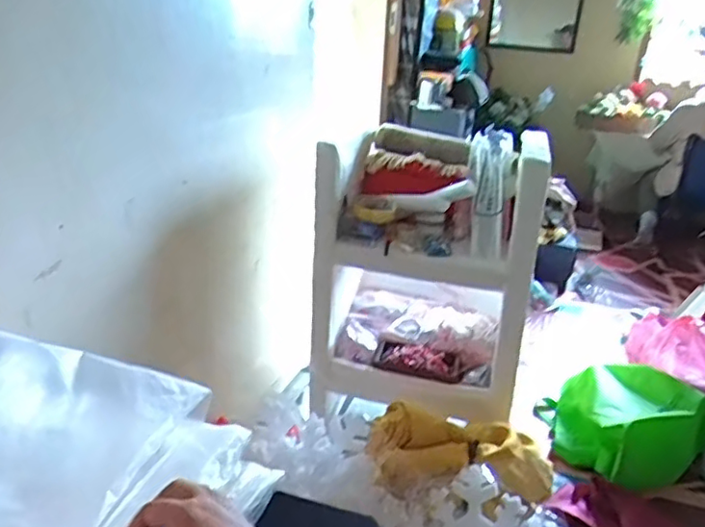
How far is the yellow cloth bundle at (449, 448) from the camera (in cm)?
124.7
